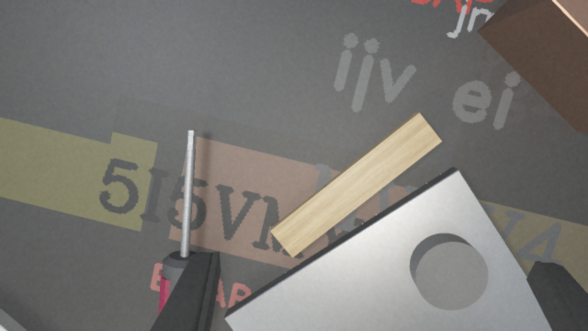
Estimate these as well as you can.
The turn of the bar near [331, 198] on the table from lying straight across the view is 39°.
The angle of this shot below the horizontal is 82°.
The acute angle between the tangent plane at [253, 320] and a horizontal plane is 0°.
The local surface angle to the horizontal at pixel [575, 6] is 0°.
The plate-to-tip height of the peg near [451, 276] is 15 millimetres.
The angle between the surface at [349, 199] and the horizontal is 0°.
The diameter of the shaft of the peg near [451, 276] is 34 millimetres.
